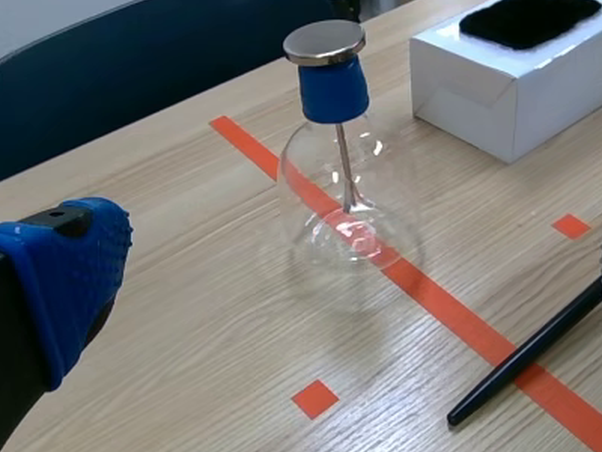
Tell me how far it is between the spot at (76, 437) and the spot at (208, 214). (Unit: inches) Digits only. 7.8
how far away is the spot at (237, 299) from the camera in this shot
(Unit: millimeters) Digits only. 404
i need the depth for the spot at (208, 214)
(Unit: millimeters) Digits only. 479
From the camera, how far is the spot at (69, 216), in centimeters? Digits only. 10.0
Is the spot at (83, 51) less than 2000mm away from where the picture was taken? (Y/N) Y
